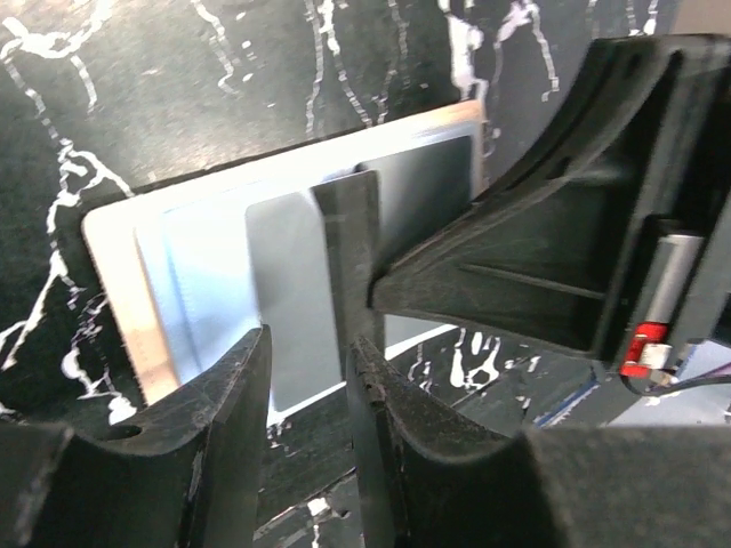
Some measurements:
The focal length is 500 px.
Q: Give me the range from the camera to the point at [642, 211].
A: 156 mm
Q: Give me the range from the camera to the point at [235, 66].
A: 144 mm
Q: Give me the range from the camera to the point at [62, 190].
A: 124 mm
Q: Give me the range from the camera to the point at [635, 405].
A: 471 mm
